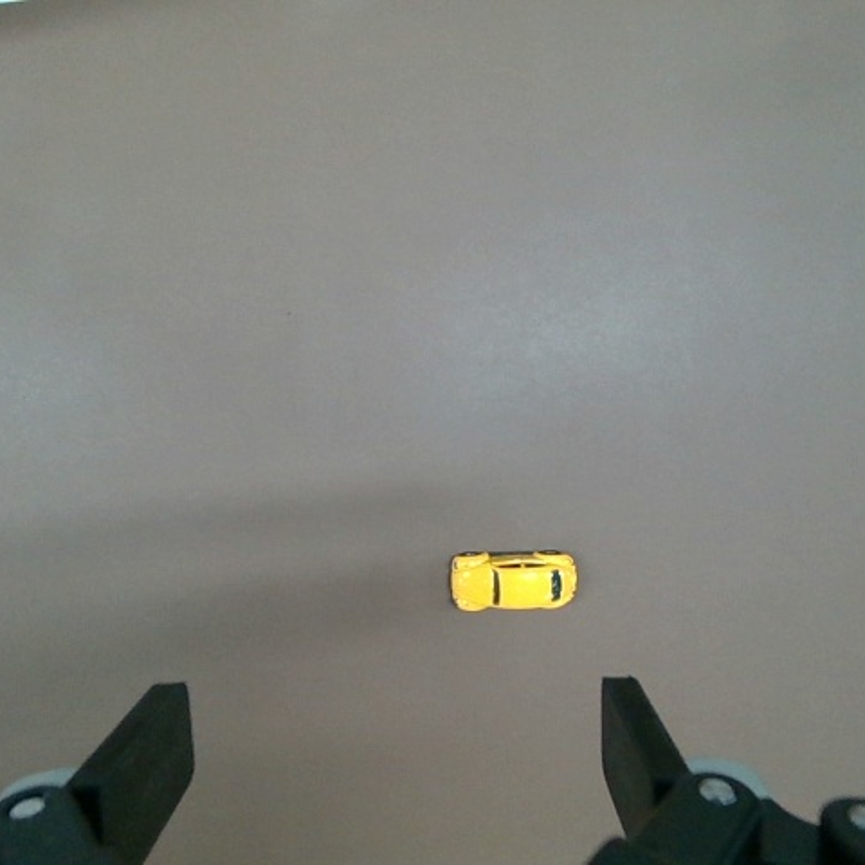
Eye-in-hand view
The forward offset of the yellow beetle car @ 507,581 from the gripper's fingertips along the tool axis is 399mm.
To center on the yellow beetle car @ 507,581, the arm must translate right.
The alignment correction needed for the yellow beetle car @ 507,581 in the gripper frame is 65mm to the right and 107mm down.
